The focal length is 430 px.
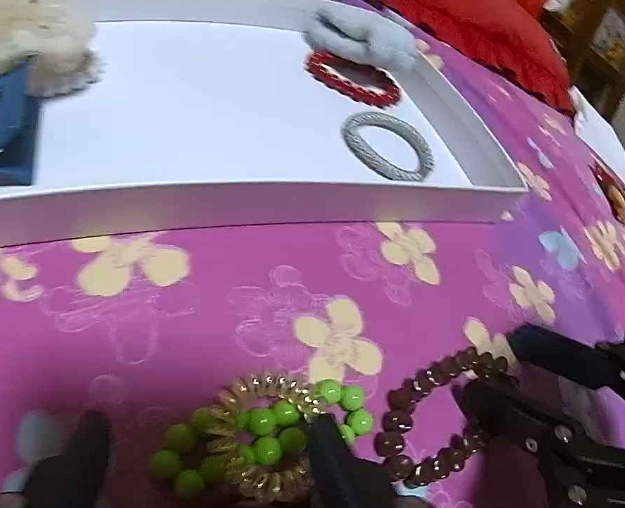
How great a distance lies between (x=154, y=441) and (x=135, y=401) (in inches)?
0.57

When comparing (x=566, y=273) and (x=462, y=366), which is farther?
(x=566, y=273)

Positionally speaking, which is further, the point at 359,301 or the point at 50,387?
the point at 359,301

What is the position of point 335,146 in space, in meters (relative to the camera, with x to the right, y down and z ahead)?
(0.014, -0.060, 0.237)

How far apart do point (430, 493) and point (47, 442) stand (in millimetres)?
137

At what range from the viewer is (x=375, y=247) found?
0.204 m

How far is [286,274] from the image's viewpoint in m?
0.175

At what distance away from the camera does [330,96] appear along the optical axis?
27.1 centimetres

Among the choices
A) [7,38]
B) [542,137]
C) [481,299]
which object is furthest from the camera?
[542,137]

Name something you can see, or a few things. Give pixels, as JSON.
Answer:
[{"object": "gold coil hair tie", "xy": [270, 401]}]

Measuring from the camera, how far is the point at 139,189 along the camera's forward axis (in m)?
0.140

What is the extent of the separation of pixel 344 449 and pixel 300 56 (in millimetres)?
275

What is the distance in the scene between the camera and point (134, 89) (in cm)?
21.3

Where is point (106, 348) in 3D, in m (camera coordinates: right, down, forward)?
(-0.068, 0.031, 0.130)

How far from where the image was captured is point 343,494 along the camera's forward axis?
8.1 cm

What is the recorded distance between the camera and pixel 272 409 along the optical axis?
0.132m

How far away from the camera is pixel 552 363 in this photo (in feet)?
0.606

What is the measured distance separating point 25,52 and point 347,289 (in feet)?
0.595
